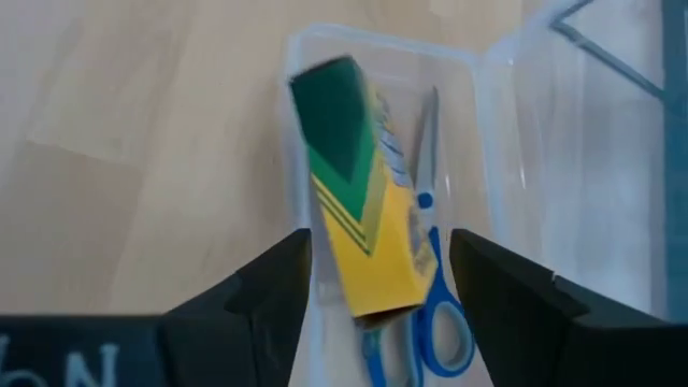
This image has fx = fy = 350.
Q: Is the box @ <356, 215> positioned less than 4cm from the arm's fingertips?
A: Yes
